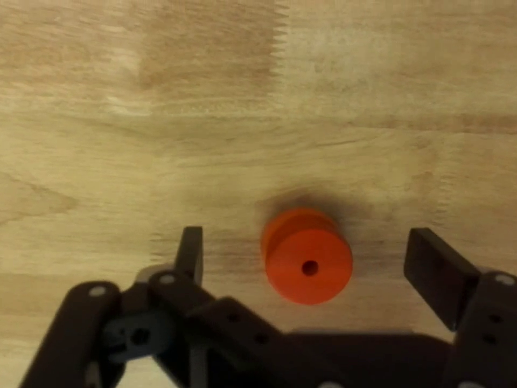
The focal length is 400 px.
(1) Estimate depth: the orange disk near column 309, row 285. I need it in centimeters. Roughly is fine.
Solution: Roughly 17 cm.
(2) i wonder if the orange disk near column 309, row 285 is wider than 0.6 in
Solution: Yes.
